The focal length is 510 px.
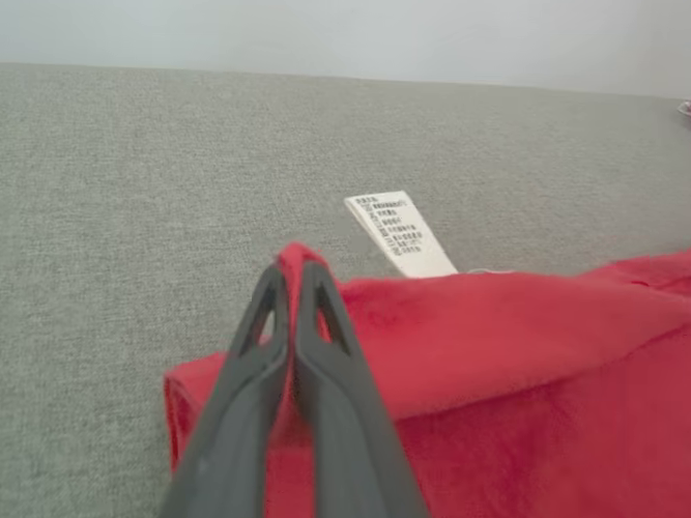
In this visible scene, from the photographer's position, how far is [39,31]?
0.45 metres

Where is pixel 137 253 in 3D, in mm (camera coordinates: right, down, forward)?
(-85, -2, 198)

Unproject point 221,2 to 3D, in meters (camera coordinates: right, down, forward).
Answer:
(-0.124, -0.259, 0.495)

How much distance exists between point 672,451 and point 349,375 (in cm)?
18.6

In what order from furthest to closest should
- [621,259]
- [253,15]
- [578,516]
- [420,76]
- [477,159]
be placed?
[420,76], [253,15], [477,159], [621,259], [578,516]

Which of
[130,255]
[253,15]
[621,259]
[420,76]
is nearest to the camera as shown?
[130,255]

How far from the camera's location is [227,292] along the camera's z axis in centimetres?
19.5

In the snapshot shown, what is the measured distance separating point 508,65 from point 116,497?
68.9 cm

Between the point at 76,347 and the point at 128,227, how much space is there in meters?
0.06

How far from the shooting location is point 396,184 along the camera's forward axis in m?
0.28

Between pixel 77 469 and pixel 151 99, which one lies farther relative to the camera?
pixel 151 99

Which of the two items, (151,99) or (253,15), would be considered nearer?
(151,99)

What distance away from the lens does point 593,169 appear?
1.185 ft

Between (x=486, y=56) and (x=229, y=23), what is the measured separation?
33.1cm

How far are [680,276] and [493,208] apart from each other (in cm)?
9.3

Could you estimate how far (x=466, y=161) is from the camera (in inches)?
12.80

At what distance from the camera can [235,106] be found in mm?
316

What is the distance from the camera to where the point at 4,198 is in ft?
0.66

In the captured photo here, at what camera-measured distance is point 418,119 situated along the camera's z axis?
0.36 metres

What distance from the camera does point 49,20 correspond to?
0.44 meters

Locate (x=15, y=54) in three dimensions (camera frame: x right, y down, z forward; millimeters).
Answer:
(-319, -200, 449)

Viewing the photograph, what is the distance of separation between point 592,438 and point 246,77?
30.7 cm

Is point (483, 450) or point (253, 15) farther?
point (253, 15)
